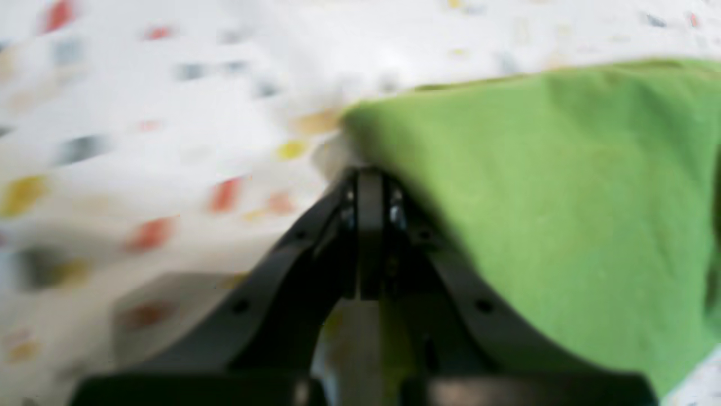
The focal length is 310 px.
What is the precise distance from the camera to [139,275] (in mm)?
102

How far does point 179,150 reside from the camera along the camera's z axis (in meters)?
0.108

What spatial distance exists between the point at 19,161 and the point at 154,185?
0.132ft

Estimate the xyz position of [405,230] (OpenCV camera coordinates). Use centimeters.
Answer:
(1.1, 0.7, 9.1)

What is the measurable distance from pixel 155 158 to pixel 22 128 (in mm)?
41

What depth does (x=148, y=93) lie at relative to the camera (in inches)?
4.22

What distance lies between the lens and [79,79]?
0.102 meters

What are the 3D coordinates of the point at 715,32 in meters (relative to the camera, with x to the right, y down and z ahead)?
(0.215, -0.107, 0.182)

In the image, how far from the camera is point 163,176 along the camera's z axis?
0.106m

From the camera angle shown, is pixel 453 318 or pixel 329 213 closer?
pixel 453 318

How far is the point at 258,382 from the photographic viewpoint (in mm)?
39

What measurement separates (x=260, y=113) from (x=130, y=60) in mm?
46

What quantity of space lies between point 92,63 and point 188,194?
5.5 centimetres

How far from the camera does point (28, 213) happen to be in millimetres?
96

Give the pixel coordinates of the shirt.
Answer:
(551, 186)

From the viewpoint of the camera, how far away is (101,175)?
10.2cm

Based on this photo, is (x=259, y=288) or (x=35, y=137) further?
(x=35, y=137)
